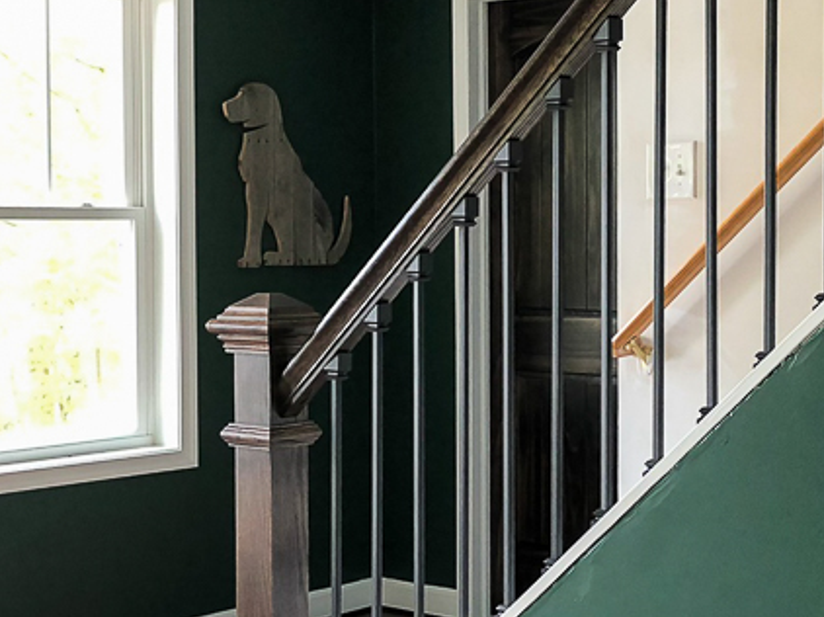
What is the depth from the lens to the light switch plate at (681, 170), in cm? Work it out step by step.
Edges: (681, 141), (681, 199)
True size across the view ≈ 12.5 cm
Apparent size = 199 - 141 = 58 px
Focal length ≈ 1690 px
Distance = focal length × true size / apparent size = 1690 × 12.5 / 58 = 364.2 cm
